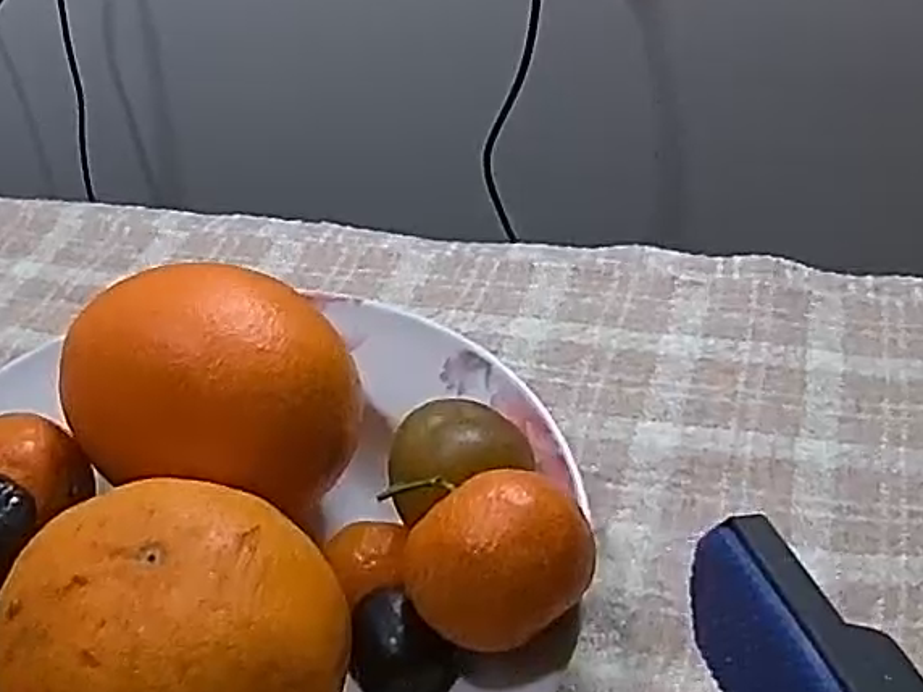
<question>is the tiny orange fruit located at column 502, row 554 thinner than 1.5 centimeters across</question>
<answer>no</answer>
